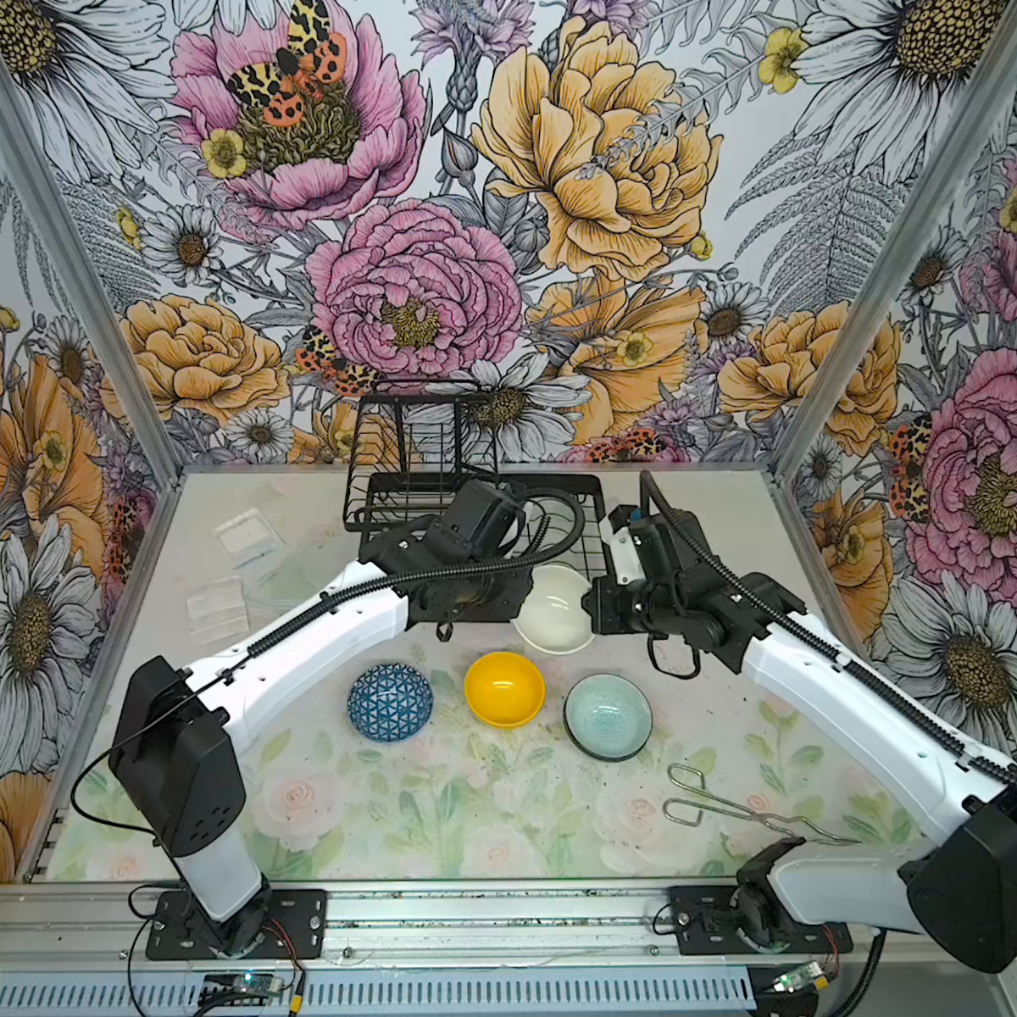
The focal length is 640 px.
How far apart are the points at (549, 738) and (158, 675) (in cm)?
59.3
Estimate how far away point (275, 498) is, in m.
1.210
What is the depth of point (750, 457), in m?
1.280
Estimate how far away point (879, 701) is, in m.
0.475
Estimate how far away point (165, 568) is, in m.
1.090
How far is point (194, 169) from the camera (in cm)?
86.8
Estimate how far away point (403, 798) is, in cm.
85.0
